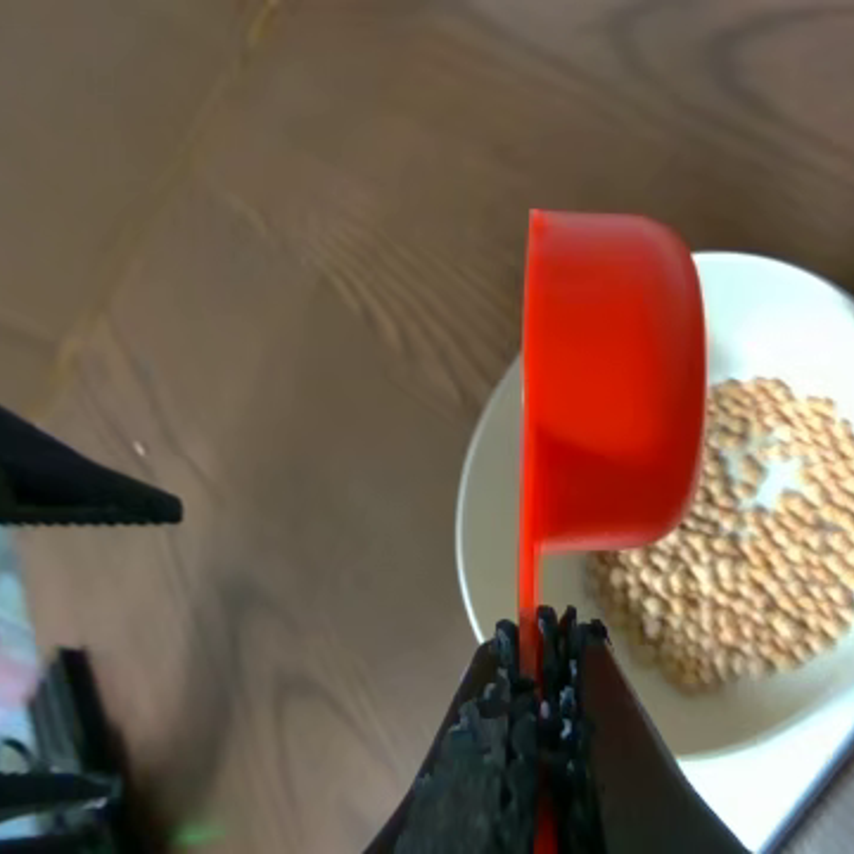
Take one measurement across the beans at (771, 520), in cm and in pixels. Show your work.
Physical span ≈ 11.5 cm
Endpoints: (667, 674), (842, 417)
Span in the image = sqrt((842 - 667)^2 + (674 - 417)^2) = 311 px
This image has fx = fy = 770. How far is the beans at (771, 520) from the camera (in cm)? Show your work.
Depth = focal length * physical span / span in the image = 770 * 11.5 / 311 = 28.5 cm
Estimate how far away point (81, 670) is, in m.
0.642
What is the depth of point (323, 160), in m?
0.656
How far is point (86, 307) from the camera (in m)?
0.873
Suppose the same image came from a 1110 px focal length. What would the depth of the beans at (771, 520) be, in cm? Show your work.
Depth = focal length * physical span / span in the image = 1110 * 11.5 / 311 = 41.0 cm
